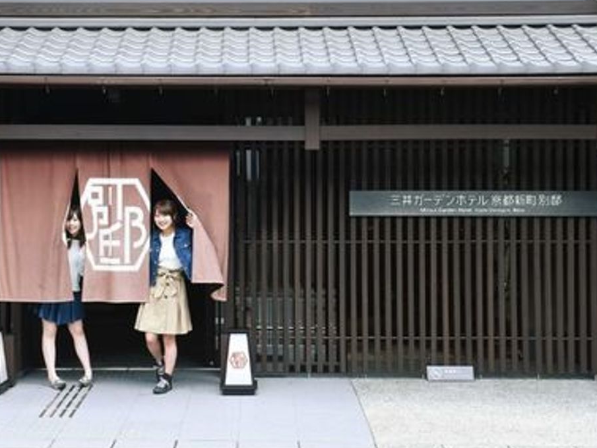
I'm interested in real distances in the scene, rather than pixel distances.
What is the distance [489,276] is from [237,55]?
3838mm

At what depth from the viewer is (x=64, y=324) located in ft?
37.9

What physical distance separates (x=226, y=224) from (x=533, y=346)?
12.6ft

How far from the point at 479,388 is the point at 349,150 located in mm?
3010

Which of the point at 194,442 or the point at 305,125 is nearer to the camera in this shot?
the point at 194,442

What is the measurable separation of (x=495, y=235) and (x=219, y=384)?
3.59 metres

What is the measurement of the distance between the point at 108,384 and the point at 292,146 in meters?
3.41

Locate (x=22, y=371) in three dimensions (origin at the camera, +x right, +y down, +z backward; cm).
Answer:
(-323, 173, -1125)

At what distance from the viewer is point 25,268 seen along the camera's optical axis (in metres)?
10.4

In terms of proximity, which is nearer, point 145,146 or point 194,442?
point 194,442

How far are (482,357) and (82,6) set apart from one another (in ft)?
20.1

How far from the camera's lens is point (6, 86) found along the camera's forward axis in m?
9.87

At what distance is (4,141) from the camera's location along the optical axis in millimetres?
10474

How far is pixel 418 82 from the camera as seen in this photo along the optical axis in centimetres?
1002

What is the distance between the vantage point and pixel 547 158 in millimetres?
11316

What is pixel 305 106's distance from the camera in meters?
10.4

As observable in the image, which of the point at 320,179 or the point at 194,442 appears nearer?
the point at 194,442

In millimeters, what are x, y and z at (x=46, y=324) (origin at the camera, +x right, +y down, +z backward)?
(-2760, 1101, -10559)

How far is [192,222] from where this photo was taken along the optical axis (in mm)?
10422

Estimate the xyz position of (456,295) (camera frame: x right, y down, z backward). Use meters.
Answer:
(1.81, 0.82, -11.32)

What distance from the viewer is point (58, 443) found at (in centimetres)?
833
